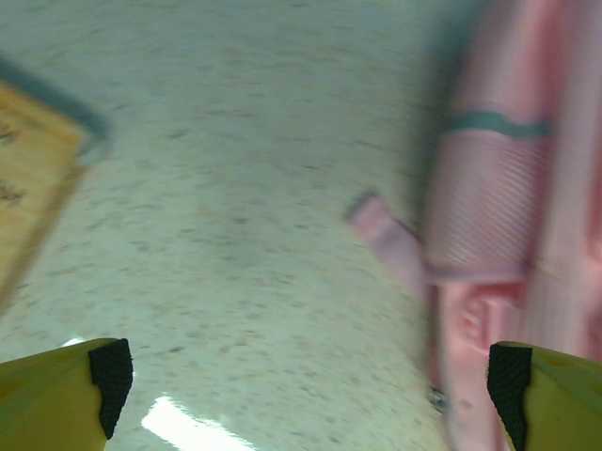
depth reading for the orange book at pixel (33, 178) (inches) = 6.7
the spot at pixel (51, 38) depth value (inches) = 7.5
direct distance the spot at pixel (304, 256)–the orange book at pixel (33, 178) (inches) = 5.6
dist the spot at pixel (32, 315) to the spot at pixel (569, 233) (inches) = 10.7
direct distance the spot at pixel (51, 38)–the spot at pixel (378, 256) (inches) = 8.6
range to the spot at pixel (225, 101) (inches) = 8.2
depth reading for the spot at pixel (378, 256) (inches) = 8.9
